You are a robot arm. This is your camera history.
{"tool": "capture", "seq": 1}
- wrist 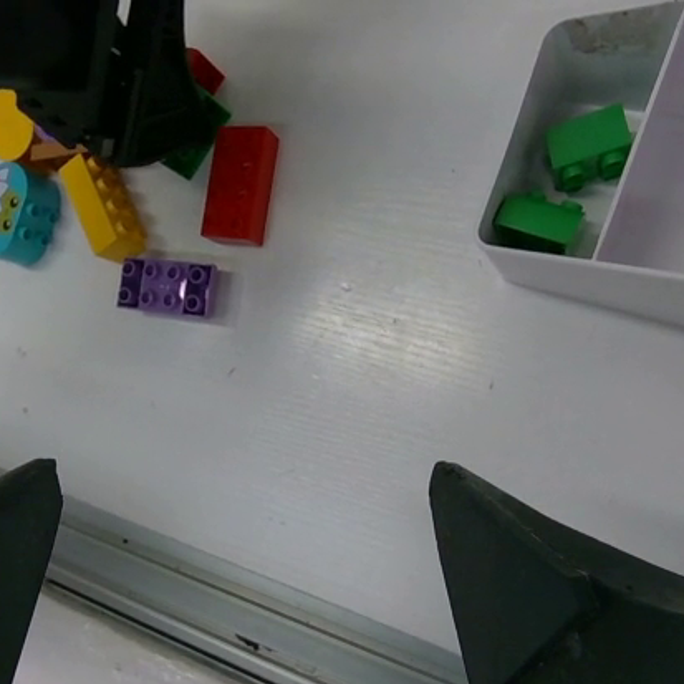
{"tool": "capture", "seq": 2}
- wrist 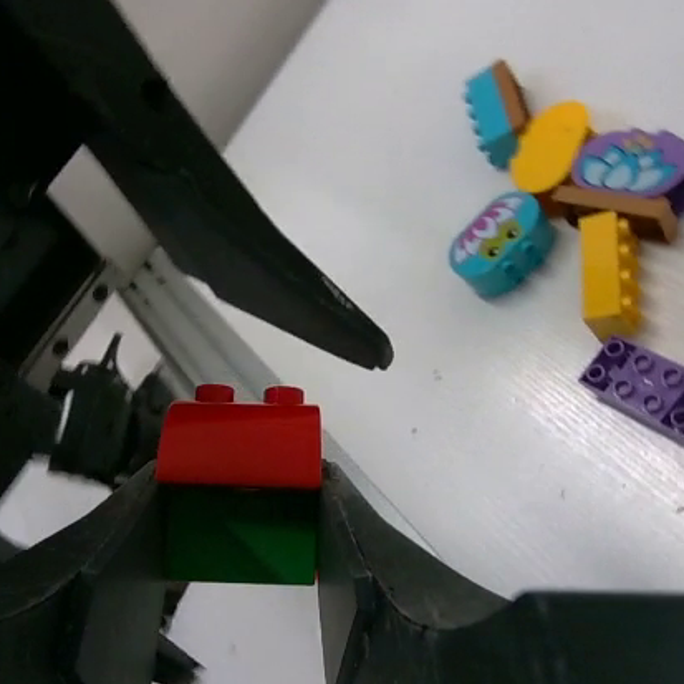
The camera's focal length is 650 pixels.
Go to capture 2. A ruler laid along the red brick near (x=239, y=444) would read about 3.2 centimetres.
